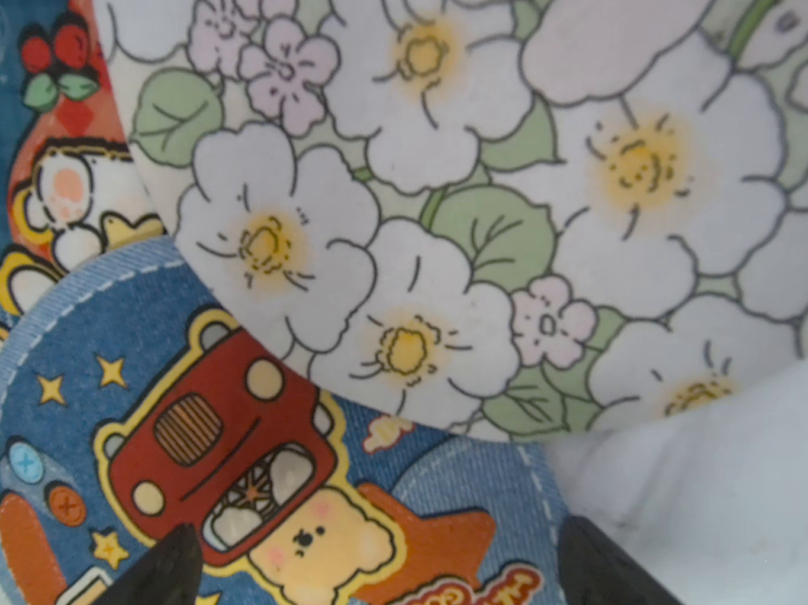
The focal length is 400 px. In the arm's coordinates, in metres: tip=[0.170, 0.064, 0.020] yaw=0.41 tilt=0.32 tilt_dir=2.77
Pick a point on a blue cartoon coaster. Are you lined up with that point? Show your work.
Blue cartoon coaster: pixel (377, 529)
Going straight down, the gripper lands at: (389, 511)
Offset right in the picture ≈ -0.003 m
Offset up in the picture ≈ -0.005 m
Picture right, in the arm's axes = (cos(yaw), sin(yaw)) = (cos(0.41), sin(0.41)) = (0.917, 0.399)
Picture up, in the arm's axes = (-sin(yaw), cos(yaw)) = (-0.399, 0.917)
Move = offset right × picture right + offset up × picture up = -0.003 × (0.917, 0.399) + (-0.005) × (-0.399, 0.917) = (-0.001, -0.006) m
New position = tip + move = (0.170, 0.064) + (-0.001, -0.006) = (0.169, 0.058) m
Distance to move = √((-0.001)² + (-0.006)²) = 0.006 m
Lined up (within 0.02 m)? 0.006 < 0.02, so yes
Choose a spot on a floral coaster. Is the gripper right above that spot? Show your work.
Floral coaster: pixel (535, 213)
Going straight down, the gripper lands at: (389, 511)
Offset right in the picture ≈ 0.029 m
Offset up in the picture ≈ 0.072 m
Picture right, in the arm's axes = (cos(yaw), sin(yaw)) = (cos(0.41), sin(0.41)) = (0.917, 0.399)
Picture up, in the arm's axes = (-sin(yaw), cos(yaw)) = (-0.399, 0.917)
Move = offset right × picture right + offset up × picture up = 0.029 × (0.917, 0.399) + 0.072 × (-0.399, 0.917) = (-0.002, 0.078) m
New position = tip + move = (0.170, 0.064) + (-0.002, 0.078) = (0.168, 0.142) m
Distance to move = √((-0.002)² + 0.078²) = 0.078 m
Lined up (within 0.02 m)? 0.078 ≥ 0.02, so no
